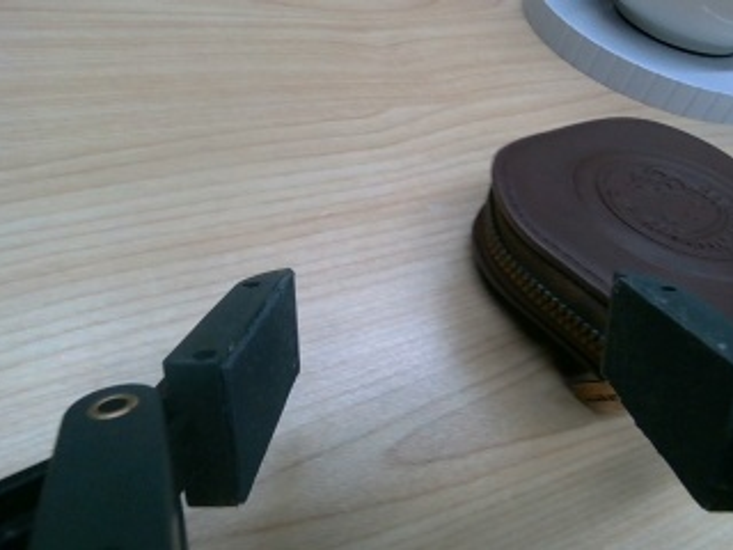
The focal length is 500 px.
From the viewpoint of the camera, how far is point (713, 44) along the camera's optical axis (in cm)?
23.3

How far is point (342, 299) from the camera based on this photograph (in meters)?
0.145

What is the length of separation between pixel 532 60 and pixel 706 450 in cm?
22.4

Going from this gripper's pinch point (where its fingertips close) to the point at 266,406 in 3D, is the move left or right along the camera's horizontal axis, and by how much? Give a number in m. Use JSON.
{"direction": "left", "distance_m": 0.035}

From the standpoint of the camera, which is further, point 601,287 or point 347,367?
point 347,367

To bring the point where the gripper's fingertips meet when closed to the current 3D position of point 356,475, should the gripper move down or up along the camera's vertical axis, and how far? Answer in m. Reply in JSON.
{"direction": "down", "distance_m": 0.039}

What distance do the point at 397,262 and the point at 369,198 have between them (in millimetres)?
29

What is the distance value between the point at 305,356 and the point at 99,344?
51 millimetres

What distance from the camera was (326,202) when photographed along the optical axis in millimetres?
168

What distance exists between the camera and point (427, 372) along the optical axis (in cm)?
13.4

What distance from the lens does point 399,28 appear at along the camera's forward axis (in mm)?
246

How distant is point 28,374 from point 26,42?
14.8 cm

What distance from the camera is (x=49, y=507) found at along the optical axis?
0.170ft

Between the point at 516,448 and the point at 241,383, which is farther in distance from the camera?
the point at 516,448

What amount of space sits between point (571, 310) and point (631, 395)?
30mm

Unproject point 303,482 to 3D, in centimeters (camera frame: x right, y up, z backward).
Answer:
(-1.4, -4.7, -11.4)

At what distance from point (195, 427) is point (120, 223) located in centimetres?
10.2

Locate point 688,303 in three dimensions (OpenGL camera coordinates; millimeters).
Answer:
(53, -5, -78)

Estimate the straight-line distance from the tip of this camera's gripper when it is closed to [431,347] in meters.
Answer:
0.029

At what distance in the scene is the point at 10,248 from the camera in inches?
5.64

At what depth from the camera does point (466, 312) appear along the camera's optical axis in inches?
5.79

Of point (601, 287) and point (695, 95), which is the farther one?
point (695, 95)

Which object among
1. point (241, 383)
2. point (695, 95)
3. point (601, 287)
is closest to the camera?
point (241, 383)

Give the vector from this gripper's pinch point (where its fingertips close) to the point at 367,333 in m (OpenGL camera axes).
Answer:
(-0.018, -0.009, -0.027)

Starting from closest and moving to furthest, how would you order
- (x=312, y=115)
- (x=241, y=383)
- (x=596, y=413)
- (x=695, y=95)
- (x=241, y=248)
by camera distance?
(x=241, y=383) < (x=596, y=413) < (x=241, y=248) < (x=312, y=115) < (x=695, y=95)

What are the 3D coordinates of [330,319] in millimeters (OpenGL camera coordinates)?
(-10, -13, -141)

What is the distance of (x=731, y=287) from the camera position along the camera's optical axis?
0.363ft
